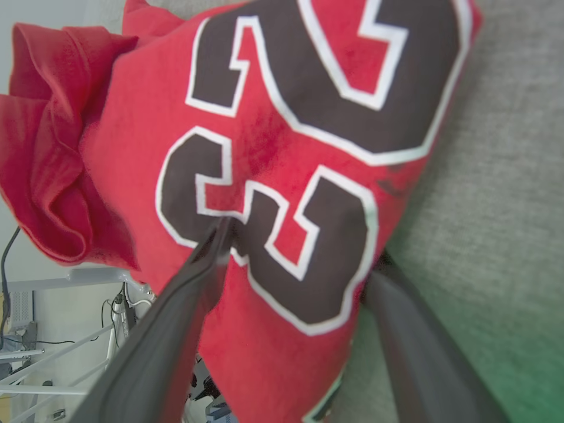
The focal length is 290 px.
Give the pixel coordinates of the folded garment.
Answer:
(265, 88)

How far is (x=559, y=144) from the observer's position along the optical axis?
0.053 metres

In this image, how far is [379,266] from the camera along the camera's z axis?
78 millimetres

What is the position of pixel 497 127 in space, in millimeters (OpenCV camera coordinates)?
(46, -18, 59)

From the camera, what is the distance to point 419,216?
7.2cm

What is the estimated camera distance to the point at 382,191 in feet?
0.229

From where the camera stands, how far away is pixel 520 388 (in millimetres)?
62

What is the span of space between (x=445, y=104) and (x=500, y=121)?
0.039 ft

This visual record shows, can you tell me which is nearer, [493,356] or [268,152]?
[493,356]

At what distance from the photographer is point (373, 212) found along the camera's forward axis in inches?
2.80

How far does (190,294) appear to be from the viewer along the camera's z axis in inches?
2.89

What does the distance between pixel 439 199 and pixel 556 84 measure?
0.031m

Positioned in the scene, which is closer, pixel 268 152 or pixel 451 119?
pixel 451 119

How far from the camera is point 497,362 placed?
64 mm

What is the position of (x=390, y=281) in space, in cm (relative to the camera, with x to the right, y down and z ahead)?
(2.8, 1.8, 7.3)

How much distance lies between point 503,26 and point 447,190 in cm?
3.6
